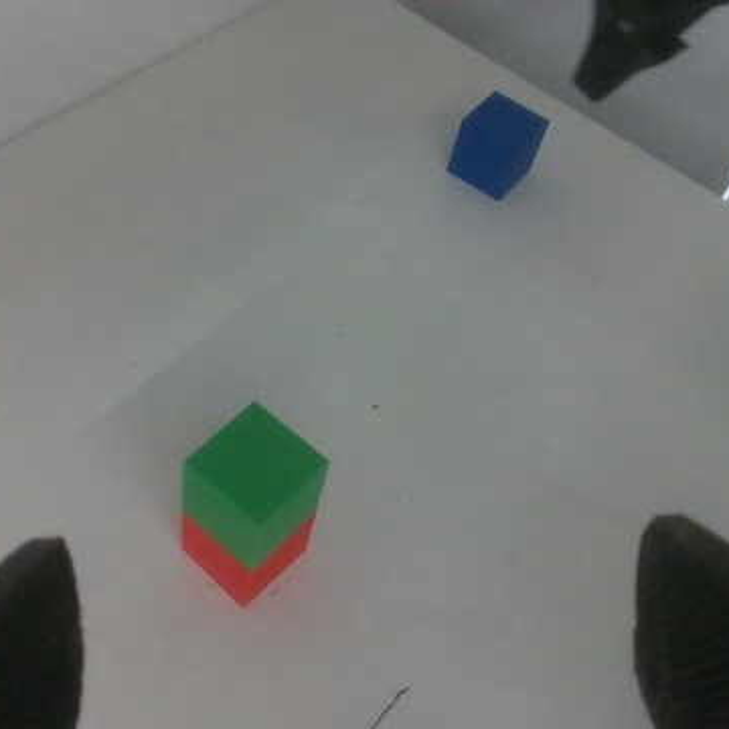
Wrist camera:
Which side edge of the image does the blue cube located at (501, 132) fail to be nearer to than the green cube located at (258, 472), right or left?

left

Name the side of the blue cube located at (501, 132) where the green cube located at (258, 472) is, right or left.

left

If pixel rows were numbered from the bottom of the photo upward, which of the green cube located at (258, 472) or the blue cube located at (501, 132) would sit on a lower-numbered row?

the green cube

